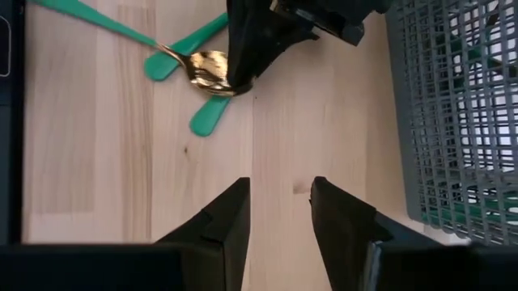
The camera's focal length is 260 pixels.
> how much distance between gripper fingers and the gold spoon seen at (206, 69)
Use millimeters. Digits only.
174
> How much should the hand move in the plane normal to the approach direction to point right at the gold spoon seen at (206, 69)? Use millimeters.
left 59, up 35
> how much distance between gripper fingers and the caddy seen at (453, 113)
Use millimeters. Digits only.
242
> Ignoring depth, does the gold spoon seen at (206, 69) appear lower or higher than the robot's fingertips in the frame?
higher
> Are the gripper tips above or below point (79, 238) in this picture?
above
